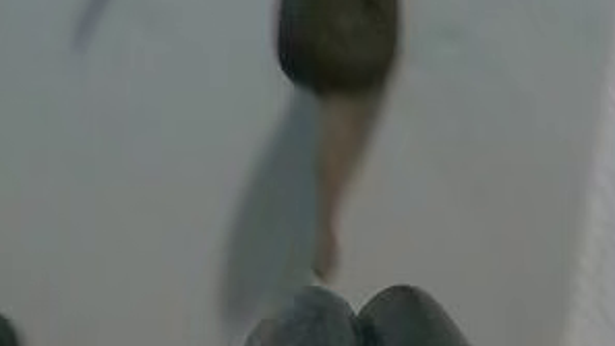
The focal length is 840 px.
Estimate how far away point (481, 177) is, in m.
0.193
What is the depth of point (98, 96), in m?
0.228
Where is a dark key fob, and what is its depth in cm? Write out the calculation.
Position in the image: (338, 32)
Endpoints: (278, 19), (398, 19)
Size in pixels = 398 - 278 = 120 px
Actual size ~ 2.6 cm
Depth = focal length * actual size / size in pixels = 840 * 2.6 / 120 = 18.2 cm
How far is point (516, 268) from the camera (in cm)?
19.5
